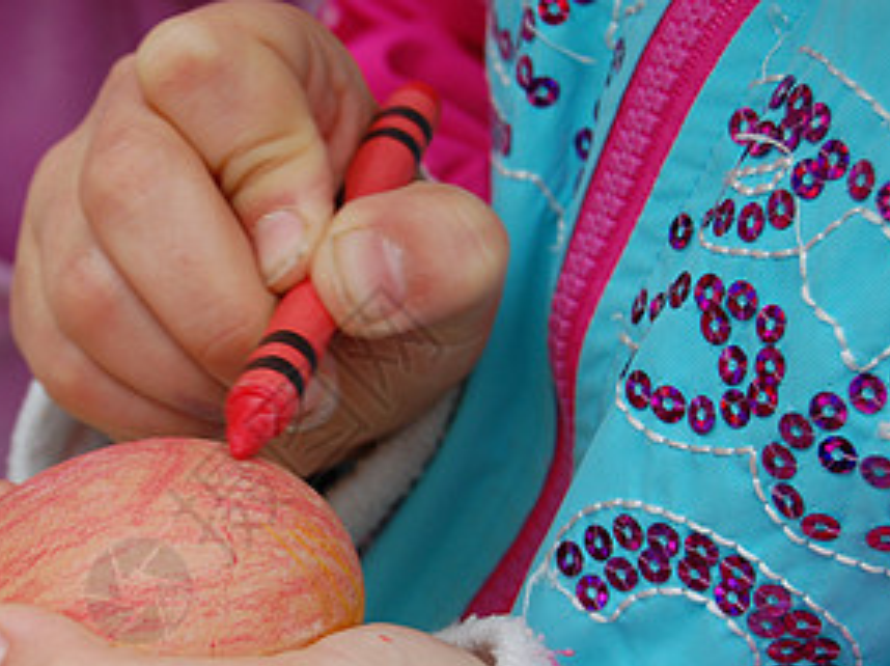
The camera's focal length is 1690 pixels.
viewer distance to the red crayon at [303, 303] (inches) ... 8.2
